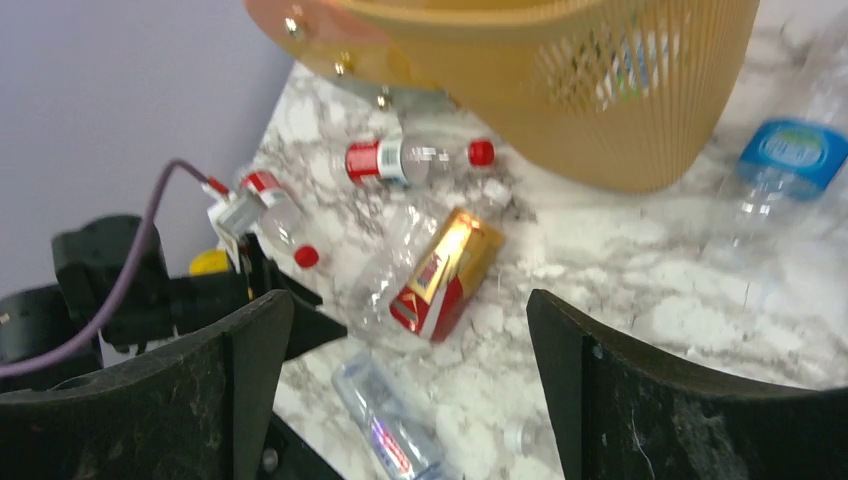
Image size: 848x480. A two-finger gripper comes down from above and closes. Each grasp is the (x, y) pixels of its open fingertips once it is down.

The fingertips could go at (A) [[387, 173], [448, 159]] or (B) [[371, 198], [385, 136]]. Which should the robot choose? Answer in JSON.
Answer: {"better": "B", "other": "finger_hits_object"}

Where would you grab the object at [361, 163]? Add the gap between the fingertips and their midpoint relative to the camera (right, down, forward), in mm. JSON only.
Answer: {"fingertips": [[389, 193], [416, 132]], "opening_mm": 85, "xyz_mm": [-31, -102, 552]}

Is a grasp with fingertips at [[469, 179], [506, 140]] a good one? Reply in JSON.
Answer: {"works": true}

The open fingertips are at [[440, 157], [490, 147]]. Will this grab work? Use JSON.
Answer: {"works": false, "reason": "finger_hits_object"}

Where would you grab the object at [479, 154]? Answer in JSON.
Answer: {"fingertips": [[472, 177], [504, 143]]}

